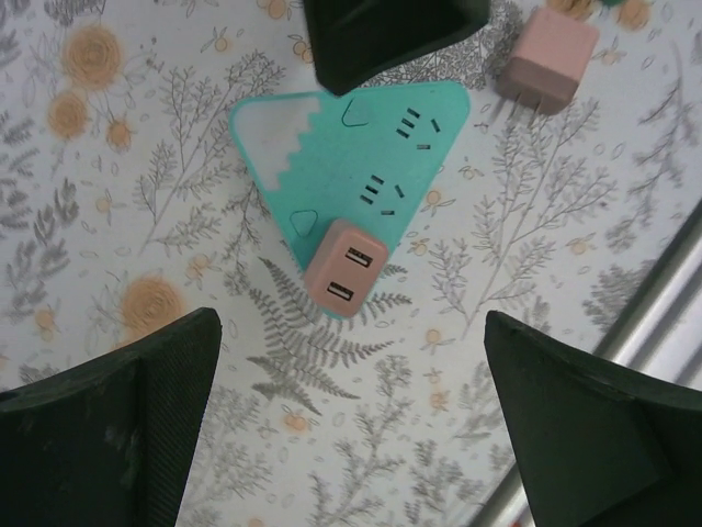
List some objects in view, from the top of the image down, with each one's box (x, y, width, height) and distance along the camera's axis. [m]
pink block: [497, 8, 102, 106], 0.240 m
teal triangular board: [229, 81, 240, 189], 0.240 m
pink block: [304, 220, 85, 97], 0.199 m

